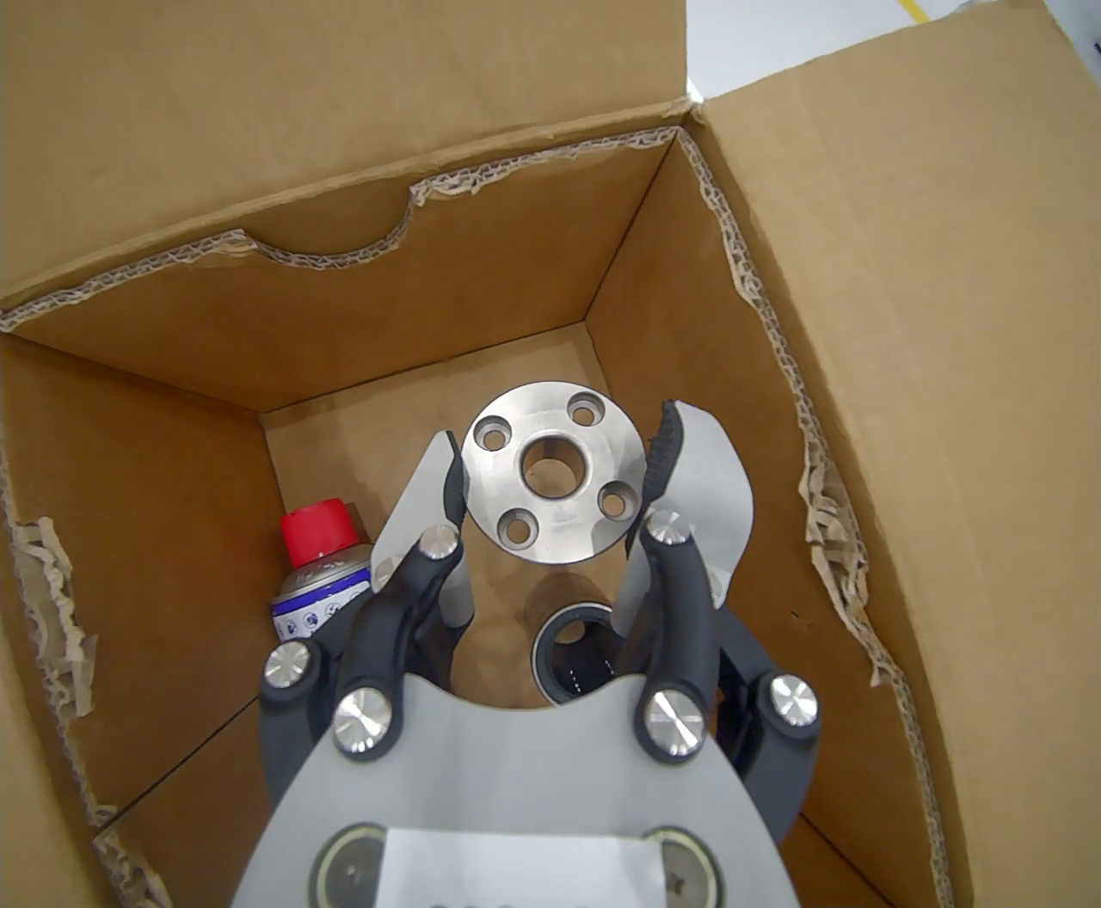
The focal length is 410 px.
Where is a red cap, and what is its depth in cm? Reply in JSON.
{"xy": [315, 530], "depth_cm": 20.5}
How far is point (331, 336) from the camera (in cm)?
19.0
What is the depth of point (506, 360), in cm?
26.6
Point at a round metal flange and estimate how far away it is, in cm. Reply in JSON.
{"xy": [540, 433], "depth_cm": 13.2}
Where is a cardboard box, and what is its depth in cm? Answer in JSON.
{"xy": [280, 247], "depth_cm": 12.9}
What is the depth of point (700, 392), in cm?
16.4
